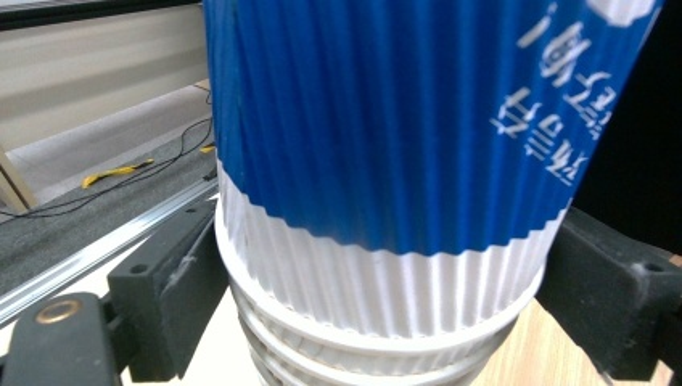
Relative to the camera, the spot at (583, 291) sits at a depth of 0.2 feet.
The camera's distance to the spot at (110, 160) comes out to 5.2 feet.
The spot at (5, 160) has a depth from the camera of 4.0 feet.
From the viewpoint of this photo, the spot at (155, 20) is 4.8 feet away.
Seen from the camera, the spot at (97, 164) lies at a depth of 5.1 feet.
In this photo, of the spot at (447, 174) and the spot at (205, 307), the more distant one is the spot at (205, 307).
